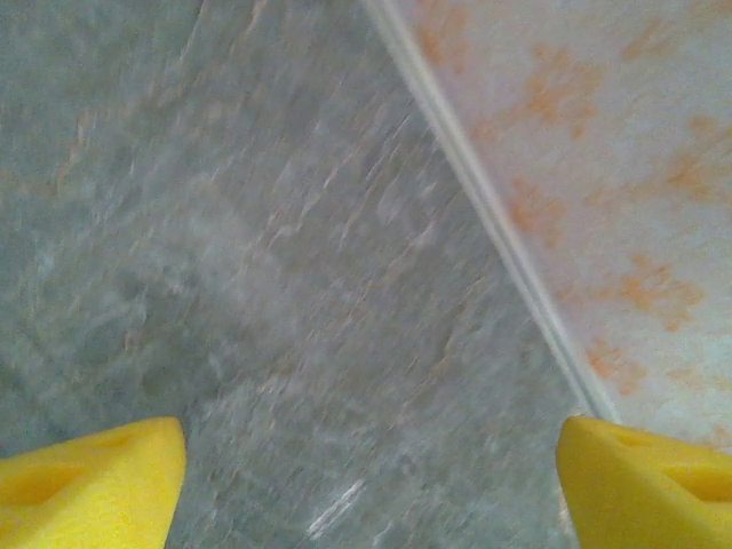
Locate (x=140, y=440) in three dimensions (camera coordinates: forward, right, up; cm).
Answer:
(7.8, -4.1, -3.0)

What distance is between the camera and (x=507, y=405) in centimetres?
27.8

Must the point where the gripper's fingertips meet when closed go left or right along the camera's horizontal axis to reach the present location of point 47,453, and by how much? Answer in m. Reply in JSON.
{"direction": "left", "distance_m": 0.054}

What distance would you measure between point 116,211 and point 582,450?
198 millimetres

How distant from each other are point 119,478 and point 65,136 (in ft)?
0.570

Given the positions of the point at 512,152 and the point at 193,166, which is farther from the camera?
the point at 512,152

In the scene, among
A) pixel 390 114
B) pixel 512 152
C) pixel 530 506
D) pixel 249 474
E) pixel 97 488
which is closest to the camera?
pixel 97 488

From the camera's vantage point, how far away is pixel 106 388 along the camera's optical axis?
0.628ft

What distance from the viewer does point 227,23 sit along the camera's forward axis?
0.218 m

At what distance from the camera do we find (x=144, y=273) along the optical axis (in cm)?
19.9

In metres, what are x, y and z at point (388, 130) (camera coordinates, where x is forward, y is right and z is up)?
(0.252, 0.010, 0.079)

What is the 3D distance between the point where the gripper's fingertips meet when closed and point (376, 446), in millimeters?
160

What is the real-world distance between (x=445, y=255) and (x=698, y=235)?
138mm

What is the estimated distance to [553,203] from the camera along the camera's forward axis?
12.20 inches

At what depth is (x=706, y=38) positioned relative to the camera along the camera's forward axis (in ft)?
0.634

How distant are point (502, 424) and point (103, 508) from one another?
0.820 ft

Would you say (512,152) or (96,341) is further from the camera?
(512,152)

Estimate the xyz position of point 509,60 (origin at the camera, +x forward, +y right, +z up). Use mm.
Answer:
(274, 86, 130)

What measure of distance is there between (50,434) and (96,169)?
113 millimetres

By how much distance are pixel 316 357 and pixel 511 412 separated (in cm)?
13.4

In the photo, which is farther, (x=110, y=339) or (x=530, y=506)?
(x=530, y=506)

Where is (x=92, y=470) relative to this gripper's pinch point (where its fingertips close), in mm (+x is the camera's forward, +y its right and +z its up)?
(-25, -43, 4)

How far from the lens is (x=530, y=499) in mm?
283

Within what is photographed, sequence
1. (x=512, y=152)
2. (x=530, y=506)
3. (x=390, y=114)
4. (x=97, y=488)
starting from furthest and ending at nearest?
(x=512, y=152)
(x=530, y=506)
(x=390, y=114)
(x=97, y=488)

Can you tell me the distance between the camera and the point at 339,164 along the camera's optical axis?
0.786ft

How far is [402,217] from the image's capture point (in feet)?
0.832

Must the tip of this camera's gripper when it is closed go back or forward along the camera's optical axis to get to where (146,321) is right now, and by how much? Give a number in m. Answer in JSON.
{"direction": "forward", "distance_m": 0.106}
